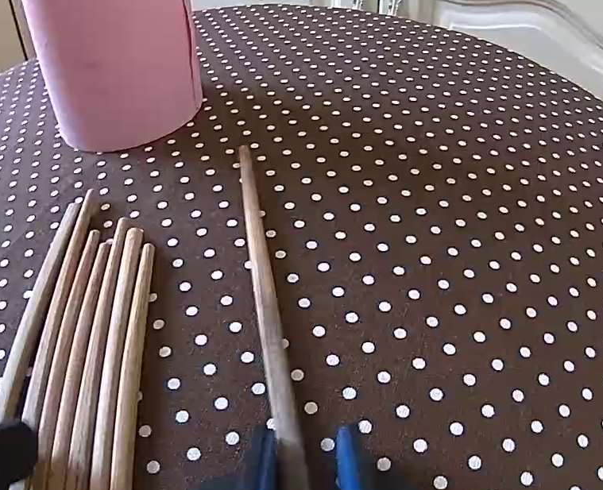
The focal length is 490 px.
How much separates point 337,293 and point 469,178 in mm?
92

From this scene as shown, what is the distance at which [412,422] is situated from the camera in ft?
0.427

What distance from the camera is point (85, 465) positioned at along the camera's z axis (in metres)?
0.117

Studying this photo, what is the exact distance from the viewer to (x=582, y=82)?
20.43 inches

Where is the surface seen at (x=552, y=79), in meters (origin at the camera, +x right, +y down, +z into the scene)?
(0.172, -0.121, 0.297)

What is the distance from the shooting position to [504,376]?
0.459 ft

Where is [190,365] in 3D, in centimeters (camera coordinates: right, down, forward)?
(-3.4, 3.6, 14.5)

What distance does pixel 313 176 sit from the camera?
0.210m

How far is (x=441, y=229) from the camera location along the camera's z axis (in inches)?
7.35

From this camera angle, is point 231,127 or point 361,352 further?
point 231,127

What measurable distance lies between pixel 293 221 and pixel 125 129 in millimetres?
102

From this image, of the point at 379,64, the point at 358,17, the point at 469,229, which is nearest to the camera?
the point at 469,229

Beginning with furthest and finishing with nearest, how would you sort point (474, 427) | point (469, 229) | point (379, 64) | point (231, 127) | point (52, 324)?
1. point (379, 64)
2. point (231, 127)
3. point (469, 229)
4. point (52, 324)
5. point (474, 427)

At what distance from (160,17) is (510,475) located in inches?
8.84

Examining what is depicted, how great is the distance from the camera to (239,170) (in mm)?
214

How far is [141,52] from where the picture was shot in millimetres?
204

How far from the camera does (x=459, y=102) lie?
264mm

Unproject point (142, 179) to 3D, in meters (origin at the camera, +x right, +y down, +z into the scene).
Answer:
(-0.071, -0.031, 0.212)

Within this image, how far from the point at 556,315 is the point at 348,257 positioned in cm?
7.9

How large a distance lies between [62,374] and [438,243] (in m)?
0.141

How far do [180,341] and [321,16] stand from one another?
30.9cm

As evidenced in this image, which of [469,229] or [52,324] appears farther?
[469,229]

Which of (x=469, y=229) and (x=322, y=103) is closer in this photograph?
(x=469, y=229)
